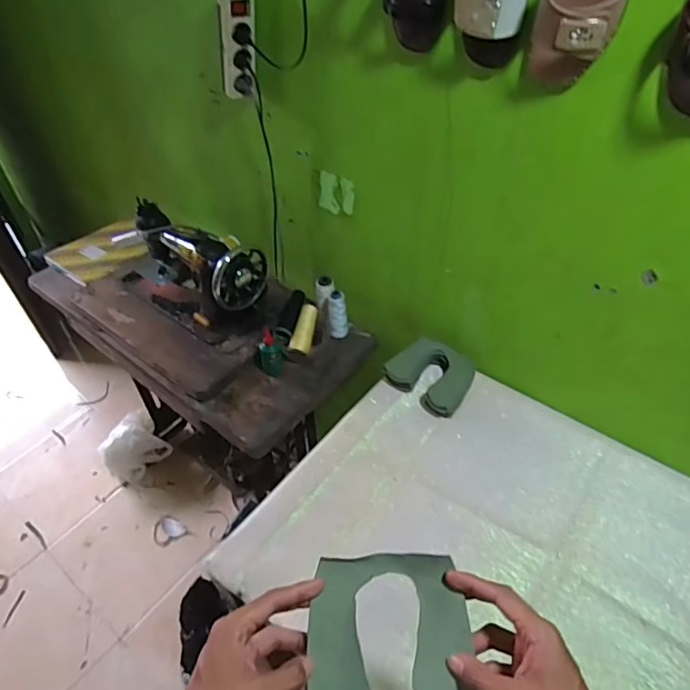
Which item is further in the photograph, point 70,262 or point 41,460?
point 41,460

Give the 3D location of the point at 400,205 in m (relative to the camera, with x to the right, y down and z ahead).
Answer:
(0.103, -0.261, 0.956)

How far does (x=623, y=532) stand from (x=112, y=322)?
43.33 inches

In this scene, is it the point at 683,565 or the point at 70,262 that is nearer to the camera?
the point at 683,565

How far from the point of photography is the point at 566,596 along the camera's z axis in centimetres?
75.5

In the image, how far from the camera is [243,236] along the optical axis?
1393 mm

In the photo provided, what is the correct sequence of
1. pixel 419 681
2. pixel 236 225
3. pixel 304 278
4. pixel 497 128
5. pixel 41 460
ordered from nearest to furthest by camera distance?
pixel 419 681, pixel 497 128, pixel 304 278, pixel 236 225, pixel 41 460

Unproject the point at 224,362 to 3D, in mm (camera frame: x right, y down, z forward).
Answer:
(-251, 36, 1063)

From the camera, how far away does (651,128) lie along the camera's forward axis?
610mm

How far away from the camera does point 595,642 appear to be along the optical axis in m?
0.71

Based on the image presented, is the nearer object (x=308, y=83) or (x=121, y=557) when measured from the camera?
(x=308, y=83)

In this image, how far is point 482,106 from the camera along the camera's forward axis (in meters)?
0.73

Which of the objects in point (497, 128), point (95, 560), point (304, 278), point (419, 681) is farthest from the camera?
point (95, 560)

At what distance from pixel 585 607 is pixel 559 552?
0.08m

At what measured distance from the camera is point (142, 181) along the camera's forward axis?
1619 millimetres

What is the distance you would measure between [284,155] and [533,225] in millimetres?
522

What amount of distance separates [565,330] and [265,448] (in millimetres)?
580

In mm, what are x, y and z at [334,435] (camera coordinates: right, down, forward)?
(-19, 168, 953)

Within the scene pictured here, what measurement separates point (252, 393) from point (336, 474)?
10.56 inches

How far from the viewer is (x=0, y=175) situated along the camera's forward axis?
232.3 centimetres

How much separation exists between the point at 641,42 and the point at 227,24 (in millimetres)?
649

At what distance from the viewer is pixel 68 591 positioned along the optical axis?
4.926ft

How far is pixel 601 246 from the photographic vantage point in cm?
75.5
